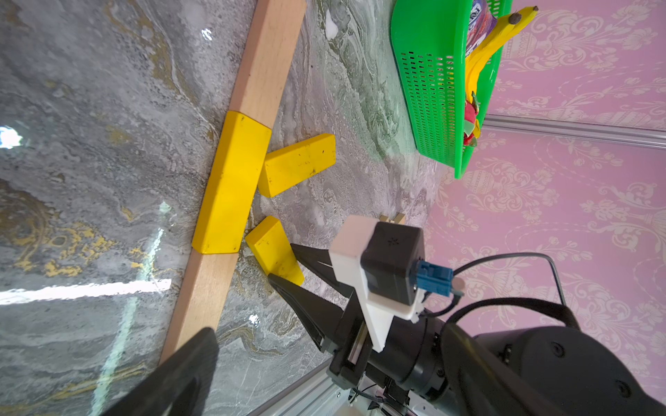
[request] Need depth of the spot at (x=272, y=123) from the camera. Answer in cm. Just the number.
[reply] 17.4
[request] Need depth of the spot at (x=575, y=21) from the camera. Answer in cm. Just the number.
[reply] 48.7
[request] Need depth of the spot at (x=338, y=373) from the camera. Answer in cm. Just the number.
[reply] 16.4
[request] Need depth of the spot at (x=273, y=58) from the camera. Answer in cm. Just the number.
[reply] 16.1
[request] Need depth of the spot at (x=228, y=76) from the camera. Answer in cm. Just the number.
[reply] 15.3
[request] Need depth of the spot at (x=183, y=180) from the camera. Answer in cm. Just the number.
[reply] 14.8
